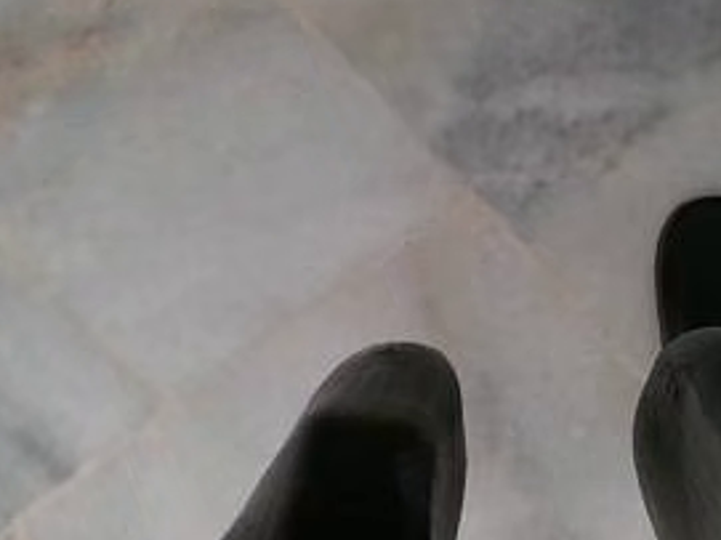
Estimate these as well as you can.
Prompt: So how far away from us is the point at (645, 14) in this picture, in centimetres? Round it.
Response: Roughly 62 cm.

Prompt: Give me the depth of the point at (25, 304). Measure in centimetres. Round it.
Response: Roughly 72 cm.

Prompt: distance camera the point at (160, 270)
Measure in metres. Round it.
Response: Roughly 0.70 m.

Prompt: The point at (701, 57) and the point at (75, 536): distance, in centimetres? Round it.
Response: Roughly 50 cm.

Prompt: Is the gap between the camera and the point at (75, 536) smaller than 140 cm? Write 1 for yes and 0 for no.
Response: 1

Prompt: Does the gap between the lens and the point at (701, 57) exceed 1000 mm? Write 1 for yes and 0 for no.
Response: 0

